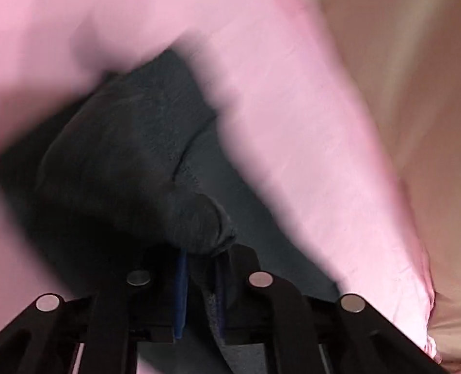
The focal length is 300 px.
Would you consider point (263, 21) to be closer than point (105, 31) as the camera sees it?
No

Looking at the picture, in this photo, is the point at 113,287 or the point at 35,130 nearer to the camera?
the point at 113,287

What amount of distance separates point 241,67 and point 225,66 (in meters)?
0.025

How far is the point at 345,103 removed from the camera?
0.447 metres

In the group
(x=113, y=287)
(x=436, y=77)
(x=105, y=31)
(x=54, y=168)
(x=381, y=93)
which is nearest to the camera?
(x=113, y=287)

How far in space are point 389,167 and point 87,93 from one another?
478 millimetres

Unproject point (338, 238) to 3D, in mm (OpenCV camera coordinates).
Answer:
(146, 73, 387)

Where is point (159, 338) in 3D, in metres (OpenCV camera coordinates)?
(-0.018, 0.042, 0.073)

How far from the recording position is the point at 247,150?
0.961 ft

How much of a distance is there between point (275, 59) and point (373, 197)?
29.5cm

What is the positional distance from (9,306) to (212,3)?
1.169 feet

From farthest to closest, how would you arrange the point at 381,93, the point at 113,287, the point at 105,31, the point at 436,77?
1. the point at 381,93
2. the point at 436,77
3. the point at 105,31
4. the point at 113,287

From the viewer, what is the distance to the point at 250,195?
268mm

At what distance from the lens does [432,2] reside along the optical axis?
0.826 feet

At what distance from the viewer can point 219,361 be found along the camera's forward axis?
20.6cm

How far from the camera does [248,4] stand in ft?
1.166

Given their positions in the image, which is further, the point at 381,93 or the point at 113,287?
the point at 381,93

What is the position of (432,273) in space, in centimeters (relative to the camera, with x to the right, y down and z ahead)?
(46.7, 21.6, 55.3)

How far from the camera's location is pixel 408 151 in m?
0.418

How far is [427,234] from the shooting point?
1.616ft

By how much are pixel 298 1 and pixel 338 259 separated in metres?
0.387

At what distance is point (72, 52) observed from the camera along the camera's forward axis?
178mm

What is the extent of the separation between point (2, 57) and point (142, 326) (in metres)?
0.185
